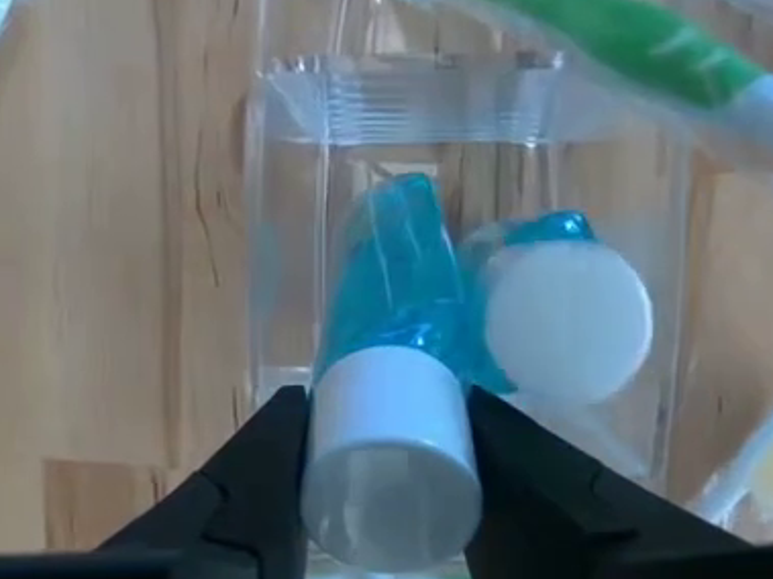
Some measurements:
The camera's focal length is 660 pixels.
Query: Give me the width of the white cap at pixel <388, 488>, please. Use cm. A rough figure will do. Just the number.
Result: 2
